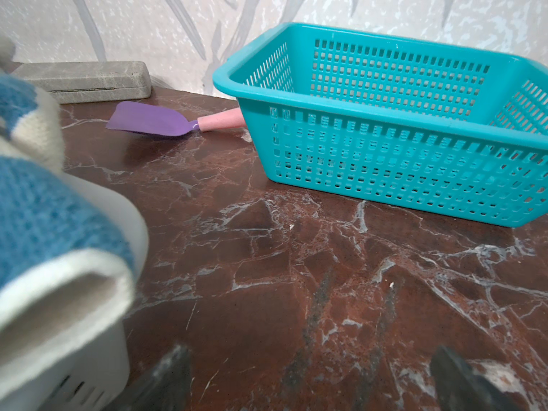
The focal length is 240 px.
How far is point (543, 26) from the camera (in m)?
0.317
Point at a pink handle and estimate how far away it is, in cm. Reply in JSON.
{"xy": [229, 119], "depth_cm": 33.2}
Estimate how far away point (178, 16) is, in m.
0.388
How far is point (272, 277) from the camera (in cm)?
19.9
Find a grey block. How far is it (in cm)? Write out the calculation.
Position in the image: (84, 82)
Edges: (81, 62), (82, 102)
Apparent size = sqrt((82 - 81)**2 + (102 - 62)**2) = 40 px
Real size ~ 6.1 cm
Distance = focal length * real size / apparent size = 240 * 6.1 / 40 = 36.6 cm
